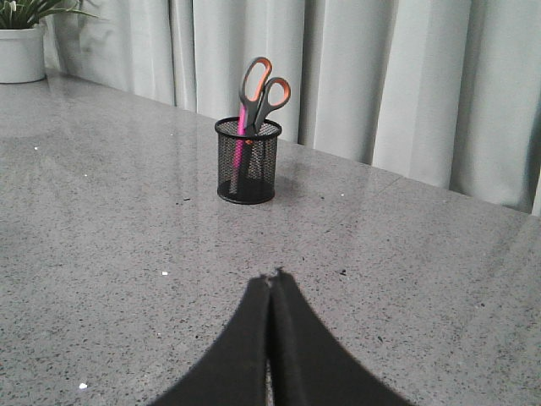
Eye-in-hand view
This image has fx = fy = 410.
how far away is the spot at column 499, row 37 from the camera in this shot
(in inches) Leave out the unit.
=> 22.3
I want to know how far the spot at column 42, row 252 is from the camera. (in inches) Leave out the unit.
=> 16.8
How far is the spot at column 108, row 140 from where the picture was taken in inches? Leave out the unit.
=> 28.9
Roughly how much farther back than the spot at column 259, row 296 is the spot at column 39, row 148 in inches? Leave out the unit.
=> 23.0
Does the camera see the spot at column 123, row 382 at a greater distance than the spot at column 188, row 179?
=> nope
